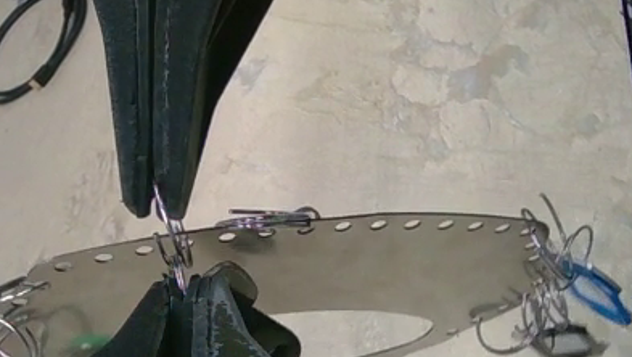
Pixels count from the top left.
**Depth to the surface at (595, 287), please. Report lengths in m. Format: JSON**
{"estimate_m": 0.344}

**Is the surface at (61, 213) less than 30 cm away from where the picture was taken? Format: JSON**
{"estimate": false}

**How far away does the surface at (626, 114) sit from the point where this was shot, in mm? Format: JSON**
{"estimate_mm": 374}

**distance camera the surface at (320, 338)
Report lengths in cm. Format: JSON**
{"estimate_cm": 39.6}

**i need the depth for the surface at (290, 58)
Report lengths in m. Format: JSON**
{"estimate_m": 0.509}

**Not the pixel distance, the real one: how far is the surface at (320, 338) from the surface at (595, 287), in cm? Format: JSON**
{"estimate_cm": 14.4}

